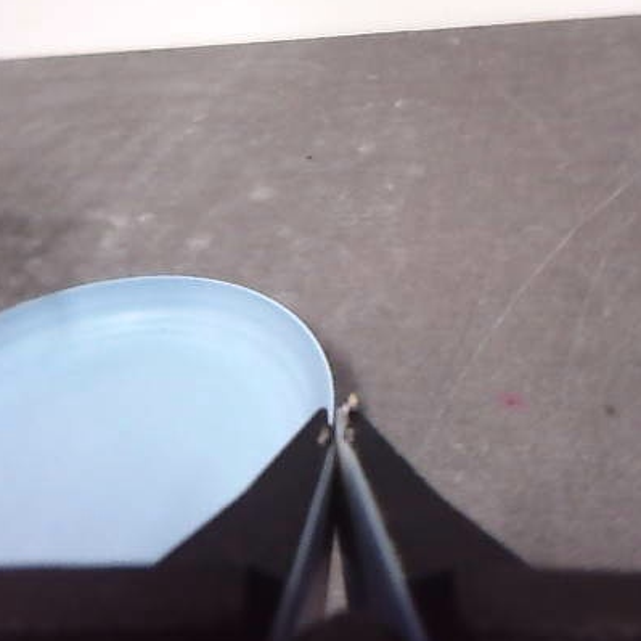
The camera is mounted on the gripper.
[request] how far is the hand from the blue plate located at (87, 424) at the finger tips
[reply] Close to 20.6 centimeters.
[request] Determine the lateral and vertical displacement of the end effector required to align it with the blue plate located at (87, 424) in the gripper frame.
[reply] It's 10.5 centimeters to the left and 9.3 centimeters down.
